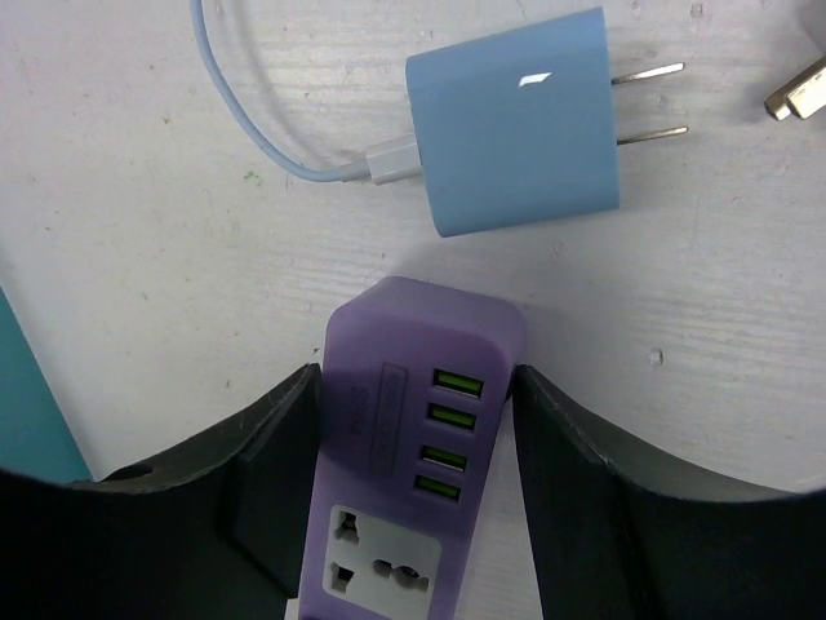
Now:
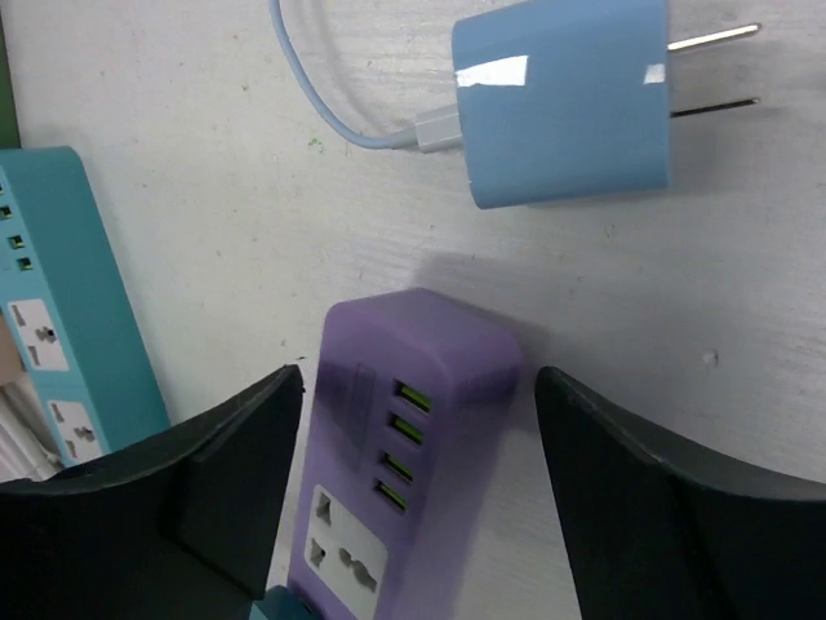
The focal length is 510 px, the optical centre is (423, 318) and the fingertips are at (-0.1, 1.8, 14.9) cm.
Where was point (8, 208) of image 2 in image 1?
out of view
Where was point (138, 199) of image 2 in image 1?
[39, 242]
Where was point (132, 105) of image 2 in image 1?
[23, 139]
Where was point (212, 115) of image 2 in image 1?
[128, 150]
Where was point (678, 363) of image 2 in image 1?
[628, 364]
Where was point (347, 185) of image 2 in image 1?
[290, 218]
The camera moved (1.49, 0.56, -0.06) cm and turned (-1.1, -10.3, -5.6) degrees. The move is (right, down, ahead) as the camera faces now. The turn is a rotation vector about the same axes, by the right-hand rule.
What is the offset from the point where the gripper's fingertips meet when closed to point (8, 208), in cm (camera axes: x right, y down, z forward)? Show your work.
In image 1: out of view, so can't triangulate
Depth by eye ~ 21.0 cm
Right of the camera ~ -17.4 cm
Down from the camera ~ -4.6 cm
From the fingertips = (right, down, depth) - fingertips = (-17.4, -4.6, 21.0) - (-0.1, 1.8, 14.9) = (-17.3, -6.4, 6.1) cm
If I closed now, would that point be between the fingertips? no
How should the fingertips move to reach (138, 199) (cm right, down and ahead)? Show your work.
In image 1: (39, 242)
Lens distortion: small
Corrected for the turn = (39, 242) rotated by (1.1, 10.3, 5.6) degrees = (174, 211)
Shift in x = 174 - 138 = 36 px
Pixels from centre = 174 - 423 = -249 px
Depth = (focal length * move right - pixels from centre * move ahead) / shift = (510 * 1.49 - (-249) * (-0.06)) / 36 = (759.9 - 14.94) / 36 = 744.96 / 36 = 20.7 cm
Right of the camera = (x - centre x) * depth / focal length = (138 - 423) * 20.7 / 510 = -11.6 cm
Down from the camera = (y - centre y) * depth / focal length = (199 - 318) * 20.7 / 510 = -4.8 cm
From the fingertips = (right, down, depth) - fingertips = (-11.6, -4.8, 20.7) - (-0.1, 1.8, 14.9) = (-11.5, -6.6, 5.8) cm
If I closed now, would that point be between the fingertips? no
